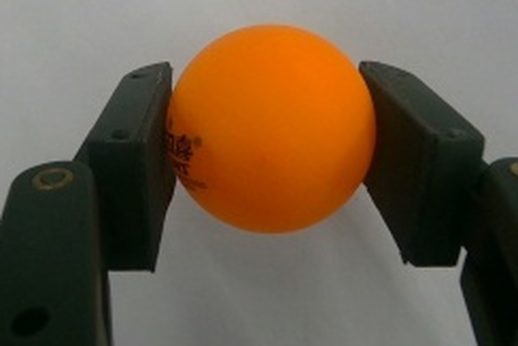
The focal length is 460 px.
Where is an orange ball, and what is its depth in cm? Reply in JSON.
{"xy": [272, 107], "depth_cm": 8.4}
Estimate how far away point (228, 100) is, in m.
0.087
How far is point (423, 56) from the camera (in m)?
0.139
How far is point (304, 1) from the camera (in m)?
0.144
